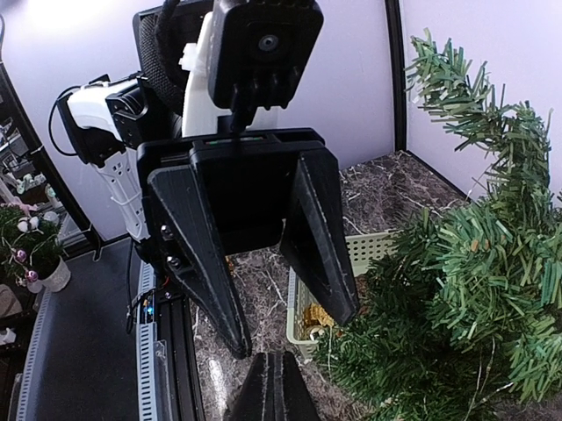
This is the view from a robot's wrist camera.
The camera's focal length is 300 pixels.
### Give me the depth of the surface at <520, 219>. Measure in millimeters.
115mm

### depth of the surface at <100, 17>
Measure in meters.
0.497m

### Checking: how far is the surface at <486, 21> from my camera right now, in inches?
16.2in

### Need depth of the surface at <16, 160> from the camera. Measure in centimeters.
72.1cm

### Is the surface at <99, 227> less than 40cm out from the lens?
no

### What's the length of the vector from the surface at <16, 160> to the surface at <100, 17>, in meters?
0.568m

